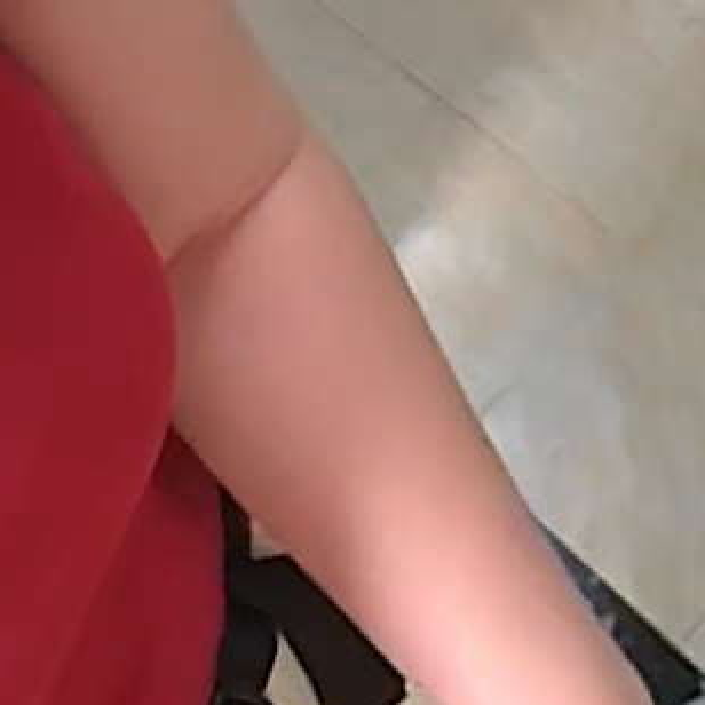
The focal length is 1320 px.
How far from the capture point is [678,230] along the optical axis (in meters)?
1.422

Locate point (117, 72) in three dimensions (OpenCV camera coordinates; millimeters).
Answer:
(-48, -57, 266)

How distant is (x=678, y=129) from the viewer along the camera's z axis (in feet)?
4.792

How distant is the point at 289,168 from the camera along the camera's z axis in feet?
1.158

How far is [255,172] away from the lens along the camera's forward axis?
1.092 feet

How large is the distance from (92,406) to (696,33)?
1368mm

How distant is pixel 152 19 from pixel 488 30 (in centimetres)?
129.5

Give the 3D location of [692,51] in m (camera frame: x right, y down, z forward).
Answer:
(0.394, -0.348, 1.484)

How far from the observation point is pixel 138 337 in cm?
26.4

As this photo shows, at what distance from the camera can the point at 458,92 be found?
1502 mm

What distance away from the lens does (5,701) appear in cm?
25.7

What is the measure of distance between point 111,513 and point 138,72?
0.295 ft

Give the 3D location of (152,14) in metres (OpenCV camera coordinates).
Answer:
(-0.043, -0.072, 0.278)

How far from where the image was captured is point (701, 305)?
1.379 m

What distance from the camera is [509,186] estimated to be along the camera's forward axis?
1.459 meters

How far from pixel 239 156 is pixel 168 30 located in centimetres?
4.4
